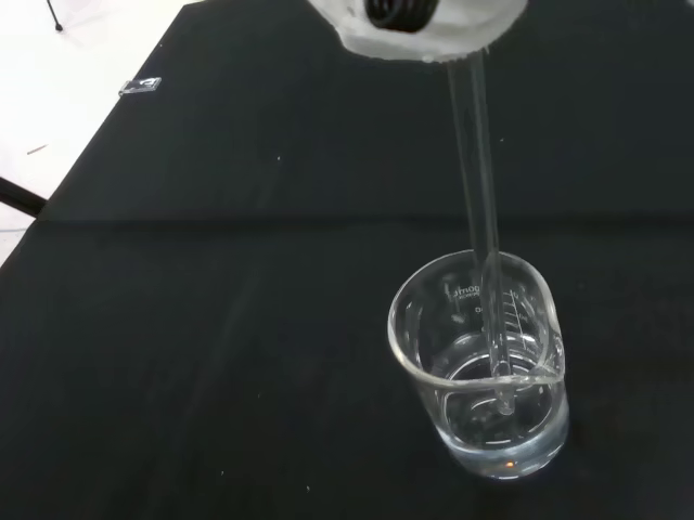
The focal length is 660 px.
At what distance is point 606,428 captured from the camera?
323 millimetres

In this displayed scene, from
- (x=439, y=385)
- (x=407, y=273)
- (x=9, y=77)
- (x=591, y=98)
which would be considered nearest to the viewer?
(x=439, y=385)

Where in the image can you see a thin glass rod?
[480,210]

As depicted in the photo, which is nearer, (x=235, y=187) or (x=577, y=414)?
(x=577, y=414)

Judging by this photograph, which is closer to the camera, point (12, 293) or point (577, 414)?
point (577, 414)

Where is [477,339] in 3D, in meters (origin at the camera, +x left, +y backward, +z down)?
(-0.064, -0.333, 0.040)

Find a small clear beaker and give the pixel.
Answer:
(483, 362)

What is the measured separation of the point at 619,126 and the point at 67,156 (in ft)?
6.760

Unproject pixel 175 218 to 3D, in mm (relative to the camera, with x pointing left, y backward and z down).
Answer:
(139, -528, -34)

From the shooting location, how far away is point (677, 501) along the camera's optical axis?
11.57 inches

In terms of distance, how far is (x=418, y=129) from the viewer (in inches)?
19.97

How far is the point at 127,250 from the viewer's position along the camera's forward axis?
520mm

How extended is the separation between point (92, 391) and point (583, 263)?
31.9 centimetres

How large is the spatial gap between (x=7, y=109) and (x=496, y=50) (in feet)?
8.103

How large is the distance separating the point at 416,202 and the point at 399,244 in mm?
39

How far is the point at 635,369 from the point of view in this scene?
1.106 ft

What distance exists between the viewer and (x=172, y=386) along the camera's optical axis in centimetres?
42.0

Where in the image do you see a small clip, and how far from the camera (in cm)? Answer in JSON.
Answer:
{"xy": [141, 86], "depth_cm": 68.4}

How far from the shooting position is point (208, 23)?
72.6cm

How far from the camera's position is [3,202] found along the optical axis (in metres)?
0.615
